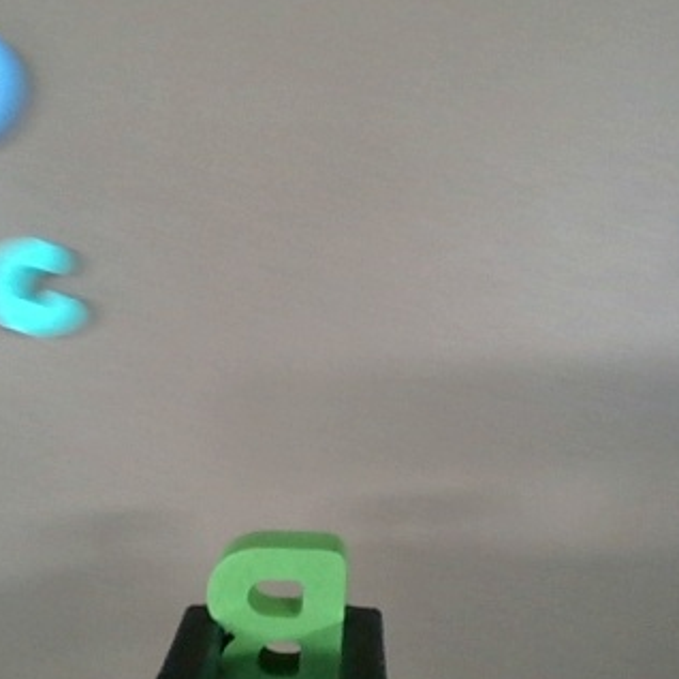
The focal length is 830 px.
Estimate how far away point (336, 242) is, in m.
0.23
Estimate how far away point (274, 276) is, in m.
0.23
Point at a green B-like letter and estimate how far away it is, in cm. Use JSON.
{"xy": [299, 658], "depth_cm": 15.3}
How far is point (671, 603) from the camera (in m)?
0.25
